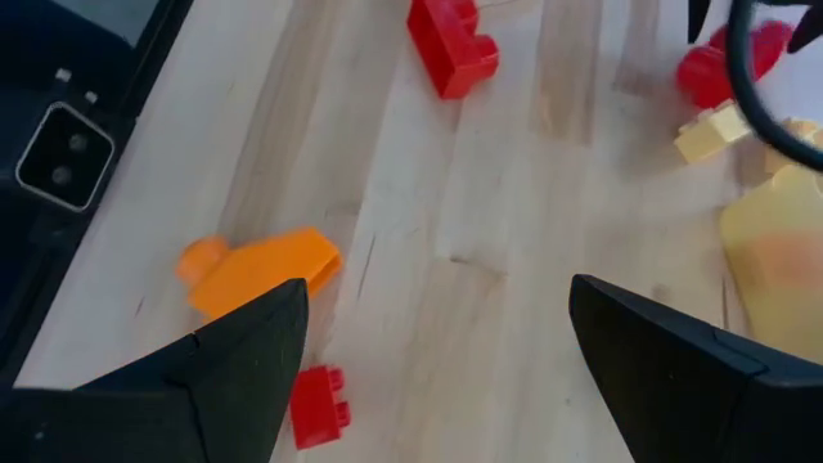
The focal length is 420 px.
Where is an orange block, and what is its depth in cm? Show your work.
Position in the image: (229, 275)
Edges: (188, 283), (336, 248)
Size in the image = √((336 - 188)² + (283 - 248)²) = 152 px
Real size ≈ 7.3 cm
Distance = focal length · real size / size in the image = 420 · 7.3 / 152 = 20.2 cm
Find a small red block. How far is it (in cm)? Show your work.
Position in the image: (458, 53)
Edges: (422, 56), (476, 29)
Size in the image = √((476 - 422)² + (56 - 29)²) = 60 px
Real size ≈ 3.8 cm
Distance = focal length · real size / size in the image = 420 · 3.8 / 60 = 26.6 cm
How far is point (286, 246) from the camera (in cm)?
20.2
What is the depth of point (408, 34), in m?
0.28
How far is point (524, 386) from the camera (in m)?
0.22
